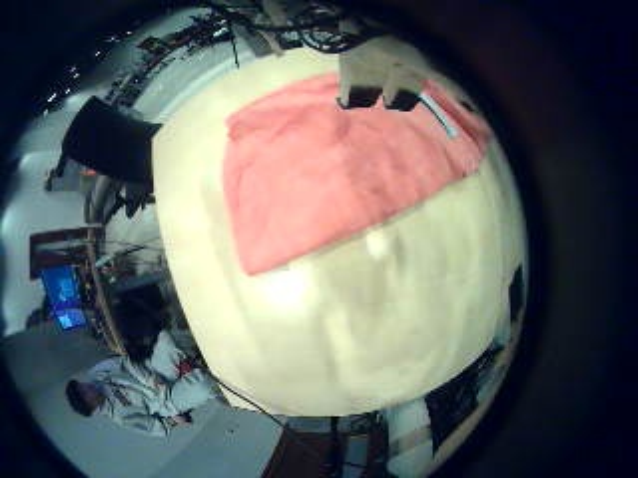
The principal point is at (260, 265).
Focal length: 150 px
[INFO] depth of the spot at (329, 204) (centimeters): 15.3
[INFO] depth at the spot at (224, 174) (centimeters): 20.3
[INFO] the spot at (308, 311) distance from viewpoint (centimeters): 18.8
